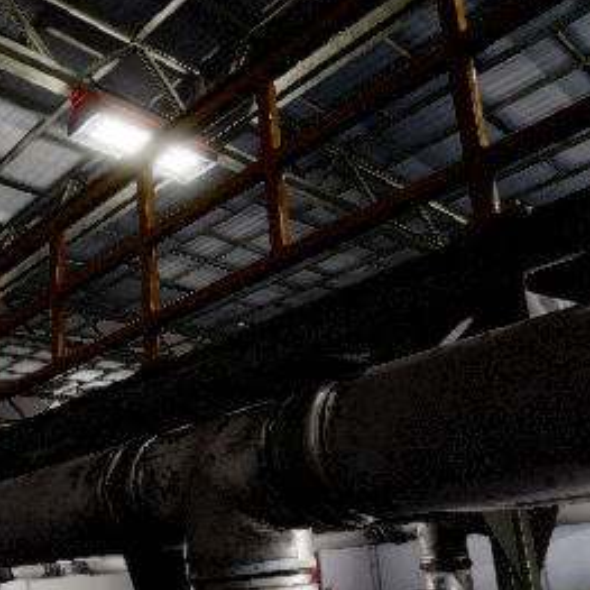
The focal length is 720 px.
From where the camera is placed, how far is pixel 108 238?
13346 millimetres

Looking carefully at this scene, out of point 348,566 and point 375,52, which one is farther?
point 348,566

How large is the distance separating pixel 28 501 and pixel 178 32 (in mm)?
6680

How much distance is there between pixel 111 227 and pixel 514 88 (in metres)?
6.99

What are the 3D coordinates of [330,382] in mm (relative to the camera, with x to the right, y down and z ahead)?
(119, 314, 2444)

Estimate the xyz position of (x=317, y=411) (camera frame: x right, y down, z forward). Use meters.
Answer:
(0.07, 0.40, 2.33)

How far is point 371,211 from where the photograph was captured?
3.01 m

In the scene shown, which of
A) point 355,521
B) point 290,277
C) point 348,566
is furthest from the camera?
point 348,566

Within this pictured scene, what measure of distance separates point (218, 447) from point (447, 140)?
9.76 m

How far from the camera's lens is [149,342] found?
3.88 meters

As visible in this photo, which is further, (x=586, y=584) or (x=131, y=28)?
(x=586, y=584)

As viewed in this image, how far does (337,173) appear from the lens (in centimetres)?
1195

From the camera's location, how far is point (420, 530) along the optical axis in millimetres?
7128

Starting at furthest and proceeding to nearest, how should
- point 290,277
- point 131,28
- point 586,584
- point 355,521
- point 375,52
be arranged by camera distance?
point 586,584 > point 290,277 > point 375,52 > point 131,28 > point 355,521

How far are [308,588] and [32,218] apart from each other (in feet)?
35.2

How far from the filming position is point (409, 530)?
7.25m

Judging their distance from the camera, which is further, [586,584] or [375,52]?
[586,584]

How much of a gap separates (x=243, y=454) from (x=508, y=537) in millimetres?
4486

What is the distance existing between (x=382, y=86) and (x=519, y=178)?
412 inches

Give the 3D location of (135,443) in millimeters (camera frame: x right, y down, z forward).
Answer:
(-687, 650, 2998)

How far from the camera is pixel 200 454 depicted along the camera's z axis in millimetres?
2618

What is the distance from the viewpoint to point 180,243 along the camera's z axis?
538 inches

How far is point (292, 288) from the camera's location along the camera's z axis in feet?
53.8
